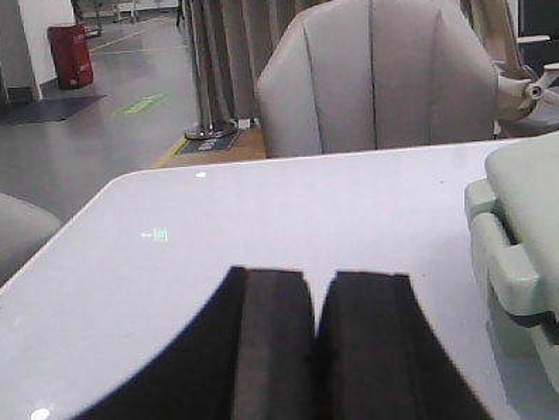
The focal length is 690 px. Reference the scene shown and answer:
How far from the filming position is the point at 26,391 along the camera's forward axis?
502mm

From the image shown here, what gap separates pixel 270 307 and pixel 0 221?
727mm

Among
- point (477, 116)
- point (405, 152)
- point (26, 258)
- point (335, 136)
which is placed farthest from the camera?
point (335, 136)

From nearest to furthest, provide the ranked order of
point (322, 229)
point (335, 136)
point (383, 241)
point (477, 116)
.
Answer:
1. point (383, 241)
2. point (322, 229)
3. point (477, 116)
4. point (335, 136)

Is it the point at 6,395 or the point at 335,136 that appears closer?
the point at 6,395

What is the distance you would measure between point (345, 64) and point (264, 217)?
77.4 centimetres

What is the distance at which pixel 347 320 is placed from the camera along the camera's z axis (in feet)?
0.324

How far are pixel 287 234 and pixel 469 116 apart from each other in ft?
2.491

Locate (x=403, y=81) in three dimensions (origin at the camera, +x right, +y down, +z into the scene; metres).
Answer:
(0.258, -0.268, 1.421)

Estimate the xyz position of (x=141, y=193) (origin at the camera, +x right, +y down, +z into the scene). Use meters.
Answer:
(-0.170, -0.022, 0.871)

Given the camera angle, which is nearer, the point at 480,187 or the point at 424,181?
the point at 480,187

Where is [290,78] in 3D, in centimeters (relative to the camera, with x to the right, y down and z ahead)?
(2.1, -26.8, 139.9)

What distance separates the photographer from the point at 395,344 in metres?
0.094

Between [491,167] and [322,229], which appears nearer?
[491,167]

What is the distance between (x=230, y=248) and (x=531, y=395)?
34.1 centimetres

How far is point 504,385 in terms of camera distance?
43.2 centimetres

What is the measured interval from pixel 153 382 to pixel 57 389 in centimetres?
45.0

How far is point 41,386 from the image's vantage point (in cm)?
50.5

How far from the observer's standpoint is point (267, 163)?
93.1 cm

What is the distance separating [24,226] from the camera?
2.554 ft

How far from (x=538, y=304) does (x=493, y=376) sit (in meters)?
0.090

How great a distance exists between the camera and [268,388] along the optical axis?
0.286ft

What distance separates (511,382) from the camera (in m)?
0.434
